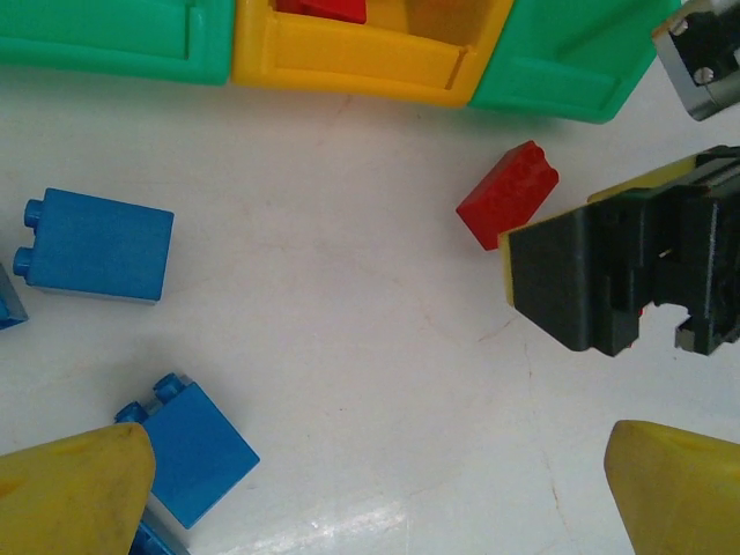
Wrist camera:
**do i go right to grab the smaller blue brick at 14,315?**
no

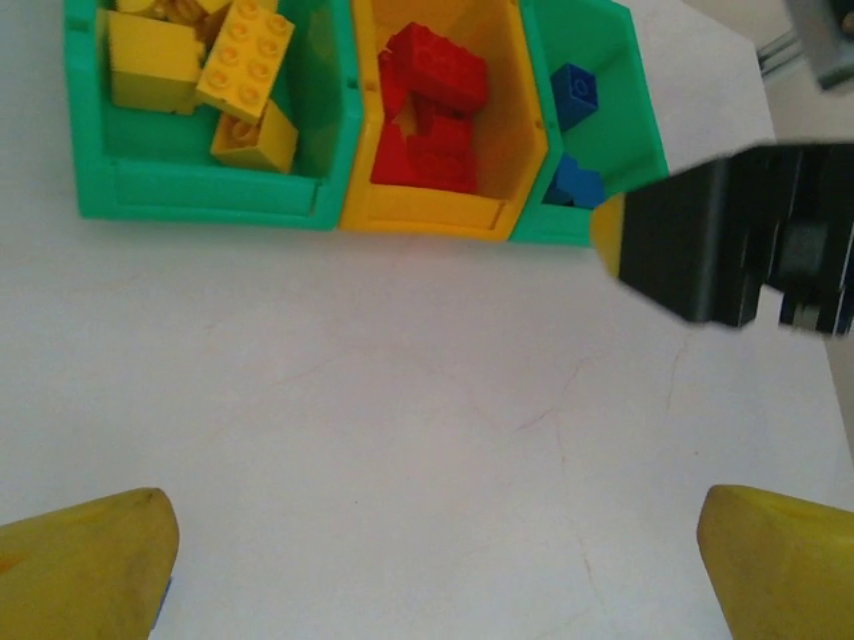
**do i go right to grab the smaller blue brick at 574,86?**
yes

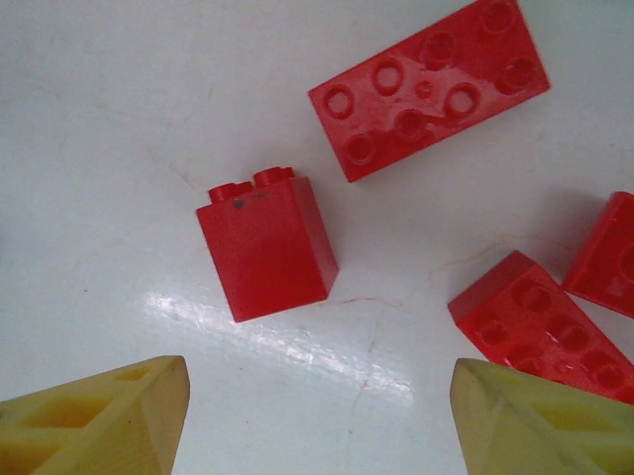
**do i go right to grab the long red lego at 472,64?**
yes

